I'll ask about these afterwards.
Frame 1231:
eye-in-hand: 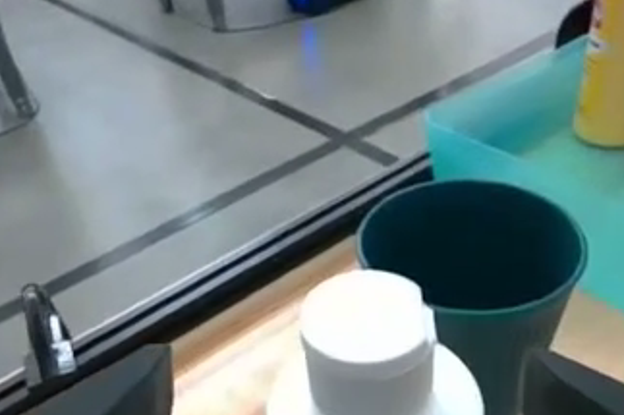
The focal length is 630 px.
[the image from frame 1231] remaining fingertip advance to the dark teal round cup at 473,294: 16.2 cm
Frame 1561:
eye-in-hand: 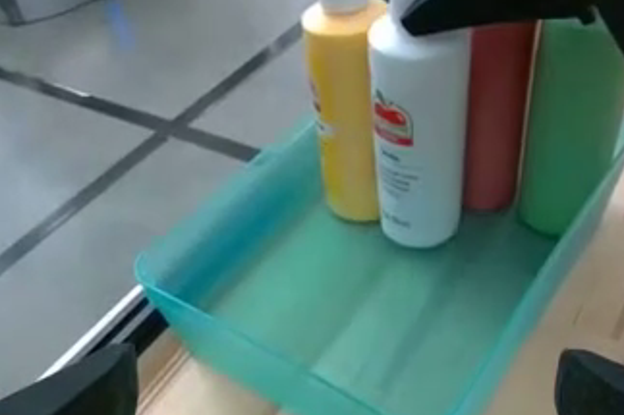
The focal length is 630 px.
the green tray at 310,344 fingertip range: 25.3 cm
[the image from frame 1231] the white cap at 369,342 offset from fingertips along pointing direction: 1.0 cm
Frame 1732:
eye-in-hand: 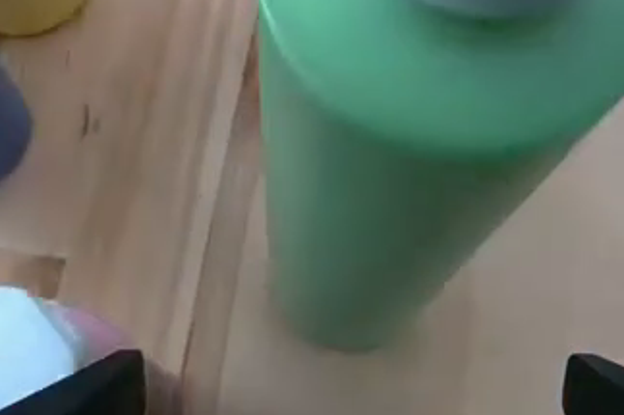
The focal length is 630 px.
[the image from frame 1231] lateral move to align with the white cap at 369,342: right by 0.4 cm
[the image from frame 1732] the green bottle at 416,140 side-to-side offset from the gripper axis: right by 0.4 cm
